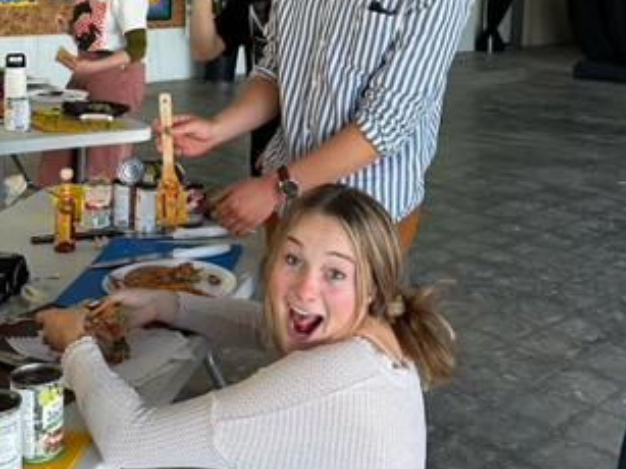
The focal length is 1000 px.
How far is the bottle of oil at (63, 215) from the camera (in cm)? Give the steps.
Edges: (63, 168), (65, 252)
Real size ~ 18.7 cm
Size in pixels = sqrt((65 - 63)**2 + (252 - 168)**2) = 84 px
Distance from the camera = focal length * real size / size in pixels = 1000 * 18.7 / 84 = 222.6 cm
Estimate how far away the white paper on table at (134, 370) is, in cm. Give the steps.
Edges: (14, 350), (190, 343)
Real size ~ 29.2 cm
Size in pixels = sqrt((190 - 14)**2 + (350 - 343)**2) = 176 px
Distance from the camera = focal length * real size / size in pixels = 1000 * 29.2 / 176 = 165.9 cm
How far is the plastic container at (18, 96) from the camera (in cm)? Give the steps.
Edges: (17, 53), (17, 131)
Real size ~ 27.3 cm
Size in pixels = 131 - 53 = 78 px
Distance from the camera = focal length * real size / size in pixels = 1000 * 27.3 / 78 = 350.0 cm
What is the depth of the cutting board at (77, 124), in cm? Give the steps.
Edges: (30, 120), (117, 120)
Real size ~ 31.2 cm
Size in pixels = 117 - 30 = 87 px
Distance from the camera = focal length * real size / size in pixels = 1000 * 31.2 / 87 = 358.6 cm
